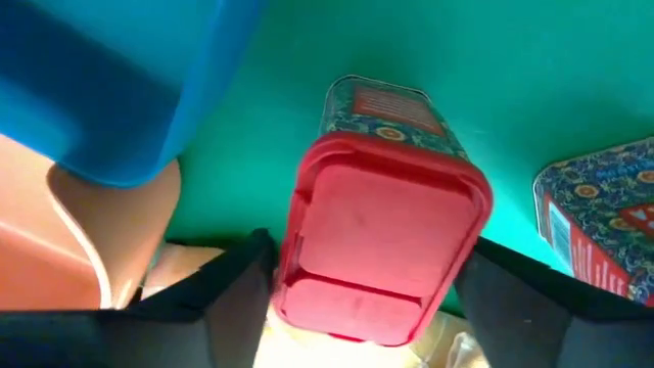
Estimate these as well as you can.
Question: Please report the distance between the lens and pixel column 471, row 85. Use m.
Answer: About 0.127 metres.

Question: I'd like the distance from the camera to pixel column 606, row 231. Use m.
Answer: Somewhere near 0.105 metres.

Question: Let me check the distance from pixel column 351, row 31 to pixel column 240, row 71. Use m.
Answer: It comes to 0.048 metres.

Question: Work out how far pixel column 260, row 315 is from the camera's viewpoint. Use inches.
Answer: Approximately 3.4 inches.

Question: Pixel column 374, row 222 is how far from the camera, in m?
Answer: Depth: 0.076 metres.

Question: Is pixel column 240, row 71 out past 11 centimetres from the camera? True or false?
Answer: true

